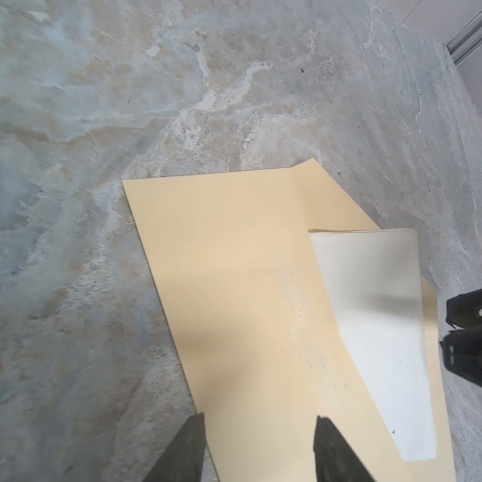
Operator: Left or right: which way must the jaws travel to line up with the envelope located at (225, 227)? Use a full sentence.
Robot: To center on the envelope located at (225, 227), the arm must translate left.
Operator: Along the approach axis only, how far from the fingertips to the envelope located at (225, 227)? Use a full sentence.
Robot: Ignoring sideways offset, the envelope located at (225, 227) is ahead of the fingertips along the gripper's axis by 87 mm.
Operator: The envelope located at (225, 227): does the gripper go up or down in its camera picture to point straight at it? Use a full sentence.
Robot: To aim directly at the envelope located at (225, 227), the end effector must shift, in its own camera frame, up.
